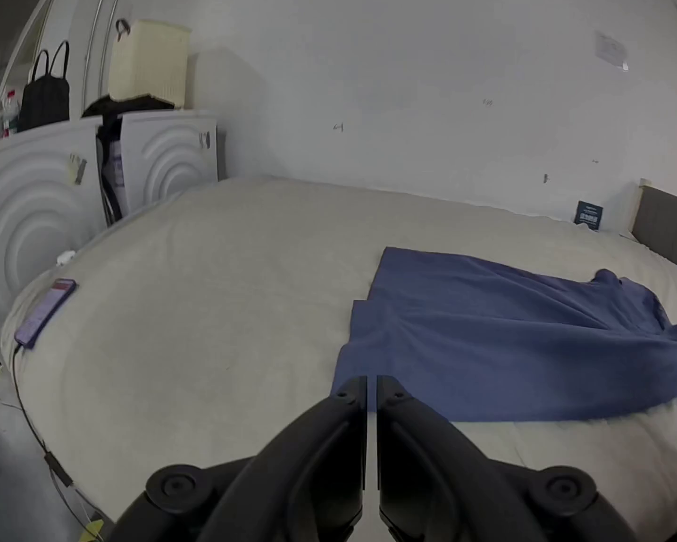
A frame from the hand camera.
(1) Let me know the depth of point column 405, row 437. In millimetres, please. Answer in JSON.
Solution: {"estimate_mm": 70}
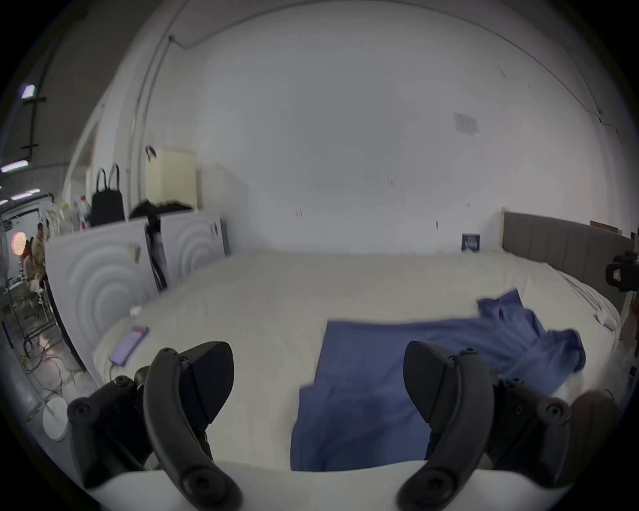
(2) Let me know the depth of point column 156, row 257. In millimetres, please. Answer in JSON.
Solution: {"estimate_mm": 787}
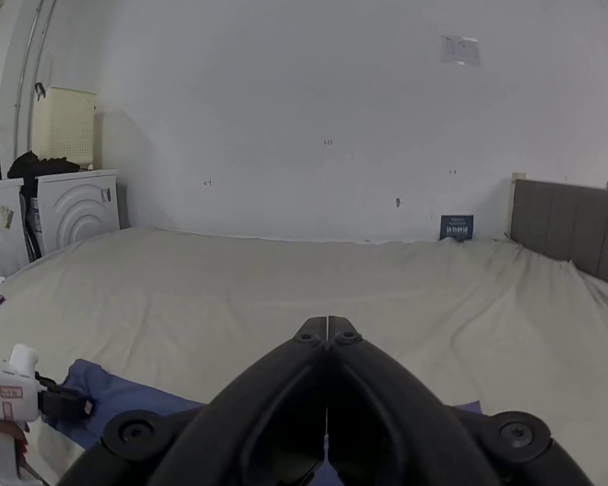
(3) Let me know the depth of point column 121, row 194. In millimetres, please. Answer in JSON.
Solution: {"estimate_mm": 1573}
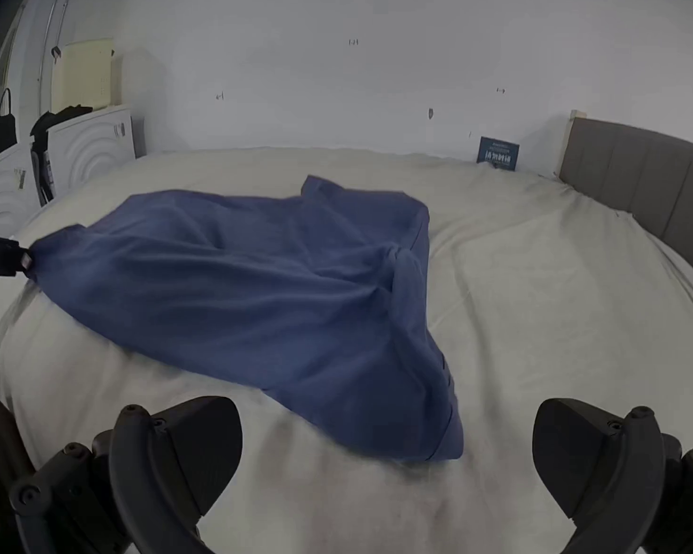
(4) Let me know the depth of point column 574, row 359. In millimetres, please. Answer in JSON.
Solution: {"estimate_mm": 176}
